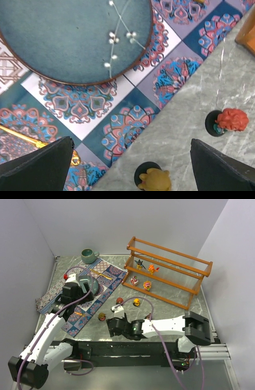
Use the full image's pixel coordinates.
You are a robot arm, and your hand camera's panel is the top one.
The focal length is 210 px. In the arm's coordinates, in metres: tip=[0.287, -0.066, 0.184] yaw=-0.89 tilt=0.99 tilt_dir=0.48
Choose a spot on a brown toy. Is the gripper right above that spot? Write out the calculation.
Brown toy: pixel (155, 181)
Spot straight below the gripper: (104, 138)
Error right in the image ≈ 0.064 m
Error up in the image ≈ -0.057 m
Image right, in the arm's axes = (cos(yaw), sin(yaw)) = (cos(-0.89), sin(-0.89)) = (0.629, -0.777)
Image up, in the arm's axes = (-sin(yaw), cos(yaw)) = (0.777, 0.629)
Move = error right × image right + error up × image up = 0.064 × (0.629, -0.777) + (-0.057) × (0.777, 0.629) = (-0.004, -0.086) m
Goal = tip + move = (0.287, -0.066) + (-0.004, -0.086) = (0.283, -0.152) m
Length of the move = √((-0.004)² + (-0.086)²) = 0.086 m
Lined up (within 0.02 m)? 0.086 ≥ 0.02, so no
